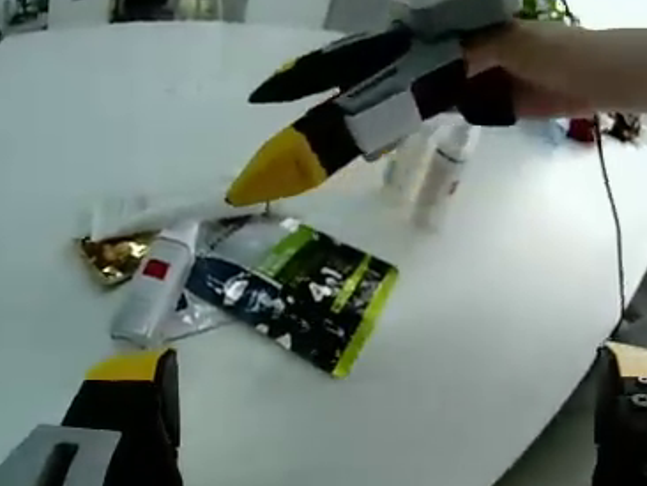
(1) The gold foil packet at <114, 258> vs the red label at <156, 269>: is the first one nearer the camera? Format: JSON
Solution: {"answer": false}
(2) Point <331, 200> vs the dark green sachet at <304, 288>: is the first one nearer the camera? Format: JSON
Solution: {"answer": false}
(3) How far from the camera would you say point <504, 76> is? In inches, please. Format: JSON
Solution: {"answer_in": 6.7}
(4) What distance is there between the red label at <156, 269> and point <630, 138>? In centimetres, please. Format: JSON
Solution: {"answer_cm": 160.6}
